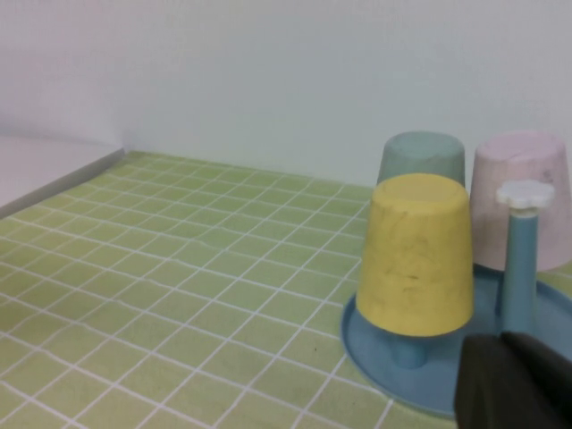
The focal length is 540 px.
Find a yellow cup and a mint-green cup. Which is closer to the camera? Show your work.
Yellow cup: at (417, 256), depth ≈ 32.5 cm
Mint-green cup: at (420, 160), depth ≈ 37.8 cm
Comparison: 32.5 < 37.8
Closer: yellow cup
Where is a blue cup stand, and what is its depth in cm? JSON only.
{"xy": [420, 378], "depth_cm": 38.3}
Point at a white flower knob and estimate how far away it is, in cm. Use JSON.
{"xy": [525, 196], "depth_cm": 31.0}
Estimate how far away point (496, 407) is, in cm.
8.3
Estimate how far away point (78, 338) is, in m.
0.483
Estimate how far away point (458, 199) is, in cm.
32.3
